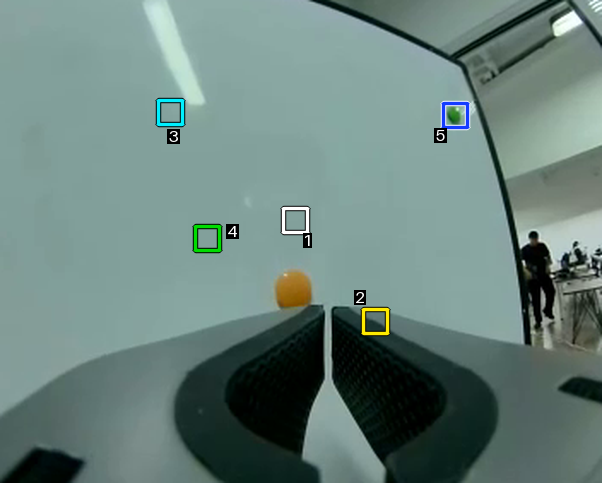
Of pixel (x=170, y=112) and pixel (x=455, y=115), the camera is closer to pixel (x=170, y=112).
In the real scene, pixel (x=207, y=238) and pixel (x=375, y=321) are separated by 15.2 cm, point to point.
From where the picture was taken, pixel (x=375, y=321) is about 9.6 cm away.
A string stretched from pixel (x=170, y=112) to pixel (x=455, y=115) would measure 39.7 cm.
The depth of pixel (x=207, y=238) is 20.4 cm.
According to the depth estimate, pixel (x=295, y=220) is 23.1 cm from the camera.
